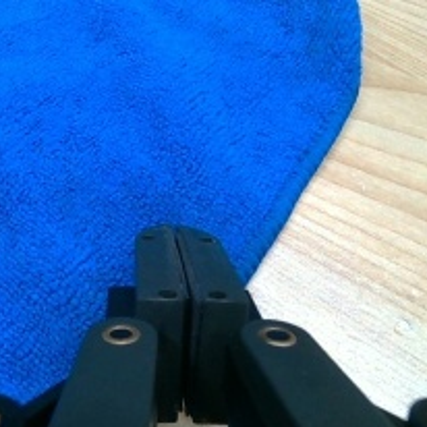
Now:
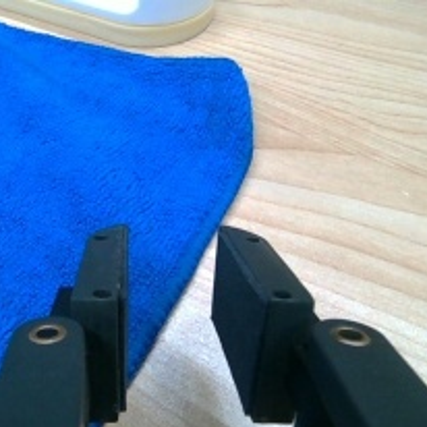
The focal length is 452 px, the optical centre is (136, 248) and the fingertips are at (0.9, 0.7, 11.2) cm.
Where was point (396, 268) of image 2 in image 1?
out of view
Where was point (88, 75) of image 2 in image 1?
out of view
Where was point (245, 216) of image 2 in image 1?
[345, 161]
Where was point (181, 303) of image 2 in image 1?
[274, 251]
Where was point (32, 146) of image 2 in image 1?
[106, 56]
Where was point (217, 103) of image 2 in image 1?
[322, 27]
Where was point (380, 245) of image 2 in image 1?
out of view
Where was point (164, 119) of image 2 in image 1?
[256, 41]
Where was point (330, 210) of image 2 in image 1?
out of view
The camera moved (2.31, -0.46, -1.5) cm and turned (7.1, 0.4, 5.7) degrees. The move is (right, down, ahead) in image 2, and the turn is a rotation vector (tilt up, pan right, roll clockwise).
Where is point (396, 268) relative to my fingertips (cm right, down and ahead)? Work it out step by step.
Same point in image 1: out of view, so can't triangulate
Depth ≈ 13.9 cm
Right of the camera = (x − centre x) × depth ÷ focal length = (396 − 136) × 13.9 ÷ 452 = 8.0 cm
Down from the camera = (y − centre y) × depth ÷ focal length = (268 − 248) × 13.9 ÷ 452 = 0.6 cm
From the fingertips = (right, down, depth) − fingertips = (8.0, 0.6, 13.9) − (0.9, 0.7, 11.2) = (7.1, -0.1, 2.7) cm
If I closed now, would that point be between the fingertips? no
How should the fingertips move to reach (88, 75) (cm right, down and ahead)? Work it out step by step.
Same point in image 1: out of view, so can't triangulate
Depth ≈ 19.9 cm
Right of the camera = (x − centre x) × depth ÷ focal length = (88 − 136) × 19.9 ÷ 452 = -2.1 cm
Down from the camera = (y − centre y) × depth ÷ focal length = (75 − 248) × 19.9 ÷ 452 = -7.6 cm
From the fingertips = (right, down, depth) − fingertips = (-2.1, -7.6, 19.9) − (0.9, 0.7, 11.2) = (-3.0, -8.3, 8.7) cm
If I closed now, would that point be between the fingertips? no
